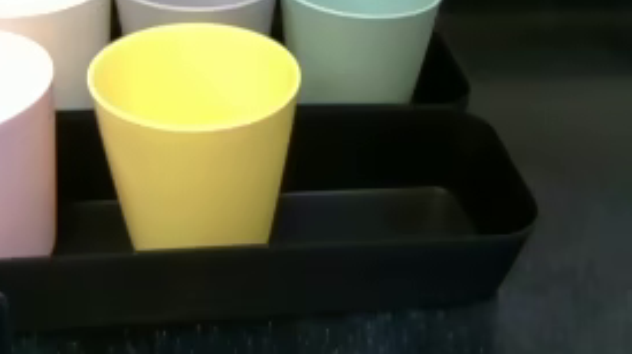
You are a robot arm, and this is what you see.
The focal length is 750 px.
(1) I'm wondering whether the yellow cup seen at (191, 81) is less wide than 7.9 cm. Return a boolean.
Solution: True
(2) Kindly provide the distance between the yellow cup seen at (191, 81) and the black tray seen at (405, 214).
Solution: 11.3 cm
